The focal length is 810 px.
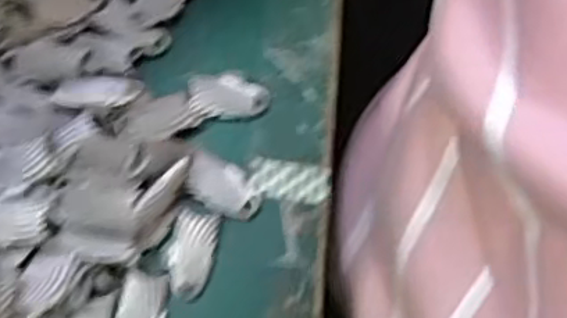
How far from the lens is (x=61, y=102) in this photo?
0.275 m

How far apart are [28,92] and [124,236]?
0.063 metres

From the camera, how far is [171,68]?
0.989 ft

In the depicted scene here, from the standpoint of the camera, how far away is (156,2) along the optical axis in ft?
1.007

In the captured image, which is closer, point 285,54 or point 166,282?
point 166,282

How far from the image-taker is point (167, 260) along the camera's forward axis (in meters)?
0.283

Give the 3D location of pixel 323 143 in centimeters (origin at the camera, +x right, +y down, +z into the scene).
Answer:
(1.4, -0.6, 30.2)

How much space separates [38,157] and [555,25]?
0.160 meters

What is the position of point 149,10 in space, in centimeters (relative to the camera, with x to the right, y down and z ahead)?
(-5.1, -5.7, 30.6)

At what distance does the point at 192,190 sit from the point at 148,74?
0.048m

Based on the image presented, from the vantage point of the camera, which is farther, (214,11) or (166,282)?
(214,11)

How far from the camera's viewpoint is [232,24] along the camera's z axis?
0.311 metres

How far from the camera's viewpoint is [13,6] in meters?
0.292

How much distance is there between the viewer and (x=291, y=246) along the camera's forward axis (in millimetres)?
289

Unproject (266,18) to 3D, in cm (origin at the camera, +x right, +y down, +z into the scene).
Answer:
(-0.7, -5.4, 31.3)

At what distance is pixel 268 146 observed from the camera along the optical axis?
11.80 inches

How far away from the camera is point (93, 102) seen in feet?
0.903

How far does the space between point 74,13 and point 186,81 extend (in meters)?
0.050

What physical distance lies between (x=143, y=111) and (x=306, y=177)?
64 millimetres
